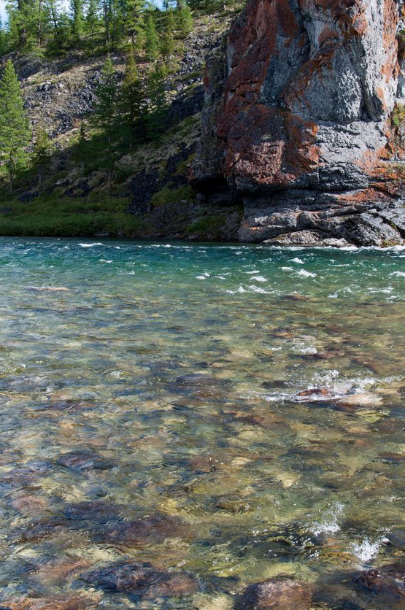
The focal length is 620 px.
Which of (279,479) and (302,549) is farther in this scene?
(279,479)

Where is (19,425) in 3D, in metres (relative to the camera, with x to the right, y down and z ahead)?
(-2.02, 1.33, 7.00)

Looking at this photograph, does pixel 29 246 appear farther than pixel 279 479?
Yes

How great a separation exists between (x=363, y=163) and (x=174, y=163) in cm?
2131

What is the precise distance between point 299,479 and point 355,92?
127ft

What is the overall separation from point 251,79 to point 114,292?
3092cm

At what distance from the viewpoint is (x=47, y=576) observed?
419 cm

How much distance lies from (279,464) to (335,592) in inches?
77.5

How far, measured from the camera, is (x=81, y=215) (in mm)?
53021

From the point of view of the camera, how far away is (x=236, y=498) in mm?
5244

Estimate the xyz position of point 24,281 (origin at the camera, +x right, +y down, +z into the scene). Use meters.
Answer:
(-5.64, -0.74, 20.22)

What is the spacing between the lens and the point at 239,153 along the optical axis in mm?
41774

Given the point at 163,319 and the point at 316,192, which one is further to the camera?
the point at 316,192

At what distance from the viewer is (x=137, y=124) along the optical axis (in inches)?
2469

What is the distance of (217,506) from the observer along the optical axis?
16.8 feet

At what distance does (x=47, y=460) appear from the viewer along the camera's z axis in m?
6.09

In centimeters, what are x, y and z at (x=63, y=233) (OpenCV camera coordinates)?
(-1137, -587, 5198)

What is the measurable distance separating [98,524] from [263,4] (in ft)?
150

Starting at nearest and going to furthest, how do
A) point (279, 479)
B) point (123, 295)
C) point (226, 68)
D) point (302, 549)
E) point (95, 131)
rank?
point (302, 549)
point (279, 479)
point (123, 295)
point (226, 68)
point (95, 131)

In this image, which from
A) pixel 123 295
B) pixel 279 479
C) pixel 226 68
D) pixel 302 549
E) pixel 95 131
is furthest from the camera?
pixel 95 131

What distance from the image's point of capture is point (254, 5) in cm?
4498

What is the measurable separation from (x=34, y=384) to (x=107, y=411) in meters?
1.55

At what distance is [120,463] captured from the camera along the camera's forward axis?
5.99 m
